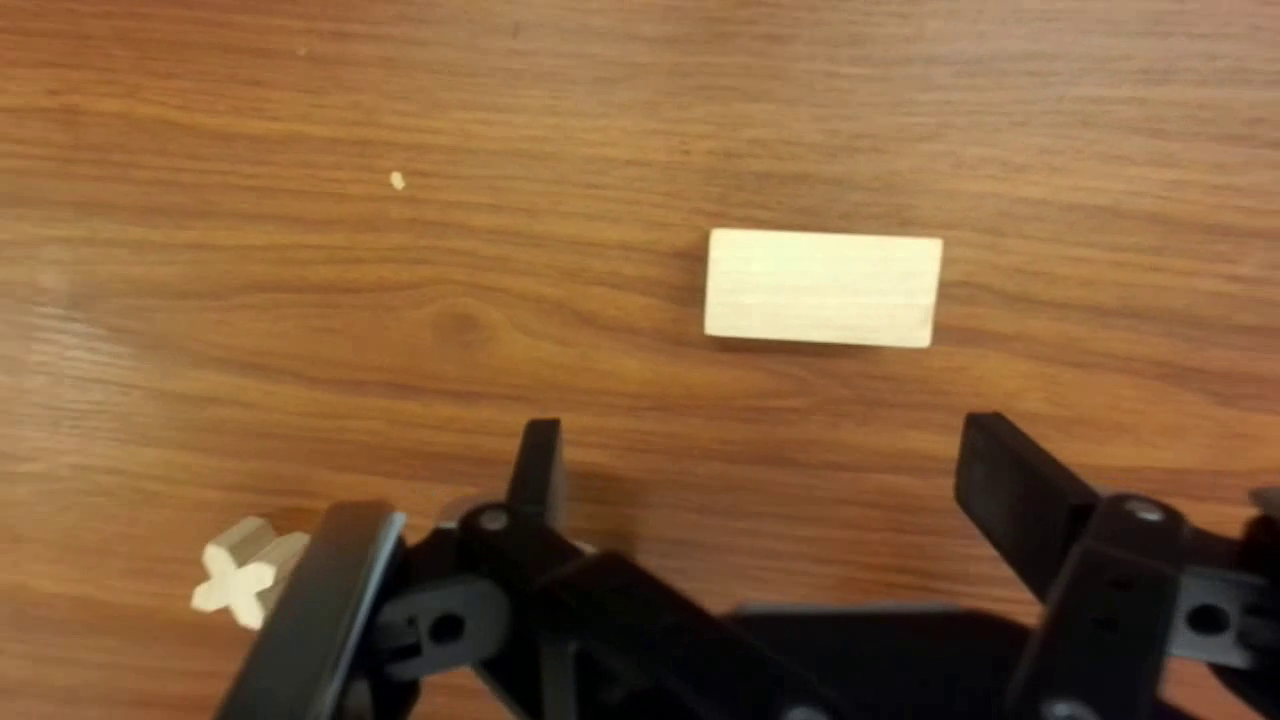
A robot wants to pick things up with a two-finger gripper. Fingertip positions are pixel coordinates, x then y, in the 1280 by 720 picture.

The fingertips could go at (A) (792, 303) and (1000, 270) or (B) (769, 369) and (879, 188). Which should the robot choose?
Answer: B

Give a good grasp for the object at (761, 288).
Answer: [[805, 367], [817, 197]]

